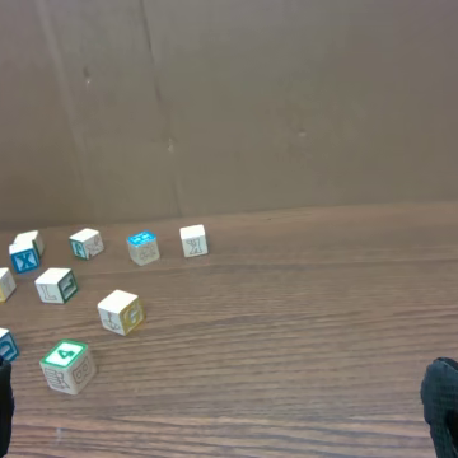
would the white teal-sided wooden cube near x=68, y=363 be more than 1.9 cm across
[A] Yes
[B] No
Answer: [A] Yes
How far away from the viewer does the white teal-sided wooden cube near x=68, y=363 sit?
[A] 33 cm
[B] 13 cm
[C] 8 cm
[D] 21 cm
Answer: [A] 33 cm
